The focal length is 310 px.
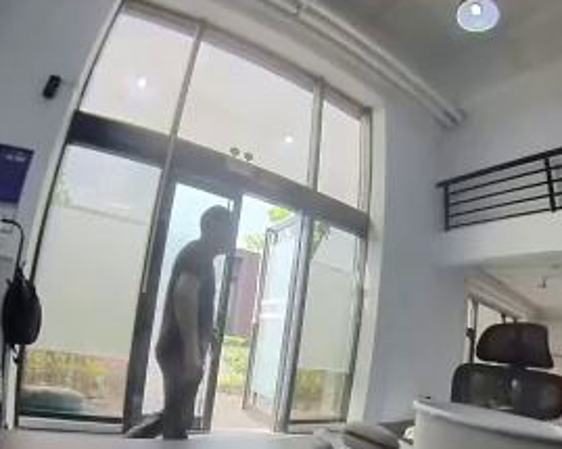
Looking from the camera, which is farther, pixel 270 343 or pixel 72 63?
pixel 270 343

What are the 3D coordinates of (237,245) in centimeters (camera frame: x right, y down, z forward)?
(-43.3, 20.0, 314.0)

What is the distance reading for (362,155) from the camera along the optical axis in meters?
4.274

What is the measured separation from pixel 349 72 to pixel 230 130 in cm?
187.1

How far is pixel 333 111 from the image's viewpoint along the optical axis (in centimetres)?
424.0

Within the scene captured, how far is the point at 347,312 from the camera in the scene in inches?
140.12

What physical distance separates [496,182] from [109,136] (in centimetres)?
457.5

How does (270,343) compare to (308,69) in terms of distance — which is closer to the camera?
(270,343)

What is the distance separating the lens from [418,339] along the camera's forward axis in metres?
3.716

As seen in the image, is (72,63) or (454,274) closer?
(72,63)

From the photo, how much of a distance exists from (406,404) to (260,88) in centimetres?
413.4

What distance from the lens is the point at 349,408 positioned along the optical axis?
3.173 metres

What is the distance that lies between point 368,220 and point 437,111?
216.9 centimetres

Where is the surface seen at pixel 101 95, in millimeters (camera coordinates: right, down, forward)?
(-1608, -1294, 2694)

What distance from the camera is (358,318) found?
3.557 meters

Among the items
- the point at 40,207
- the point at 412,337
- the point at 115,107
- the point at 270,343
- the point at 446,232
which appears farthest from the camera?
the point at 446,232

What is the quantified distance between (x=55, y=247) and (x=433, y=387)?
183.07 inches

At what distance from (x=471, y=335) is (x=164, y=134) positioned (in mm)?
5107

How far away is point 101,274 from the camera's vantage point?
2292 mm

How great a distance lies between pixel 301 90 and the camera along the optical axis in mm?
4038

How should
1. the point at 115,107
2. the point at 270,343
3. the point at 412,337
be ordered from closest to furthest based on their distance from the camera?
1. the point at 115,107
2. the point at 270,343
3. the point at 412,337

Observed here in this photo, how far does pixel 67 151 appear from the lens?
240.7cm

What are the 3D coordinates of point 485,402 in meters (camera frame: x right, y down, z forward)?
(0.897, 0.685, 1.094)
